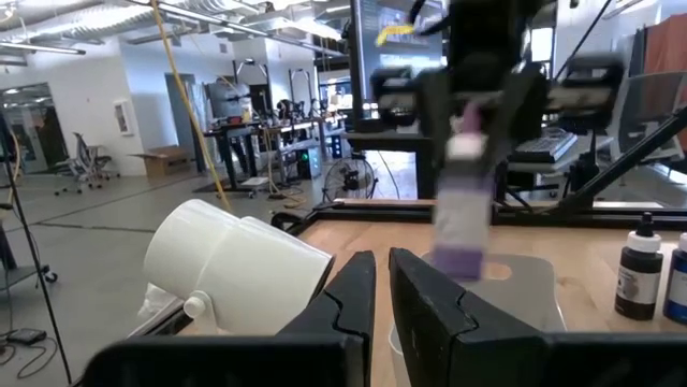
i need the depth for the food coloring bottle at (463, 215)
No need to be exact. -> Somewhere near 0.22 meters.
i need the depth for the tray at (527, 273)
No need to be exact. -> Somewhere near 0.38 meters.
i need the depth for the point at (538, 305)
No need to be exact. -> Somewhere near 0.38 meters.
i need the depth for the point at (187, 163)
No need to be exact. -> Somewhere near 6.09 meters.
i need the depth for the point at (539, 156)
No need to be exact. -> Somewhere near 0.92 meters.
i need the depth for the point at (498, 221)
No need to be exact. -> Somewhere near 0.70 meters.
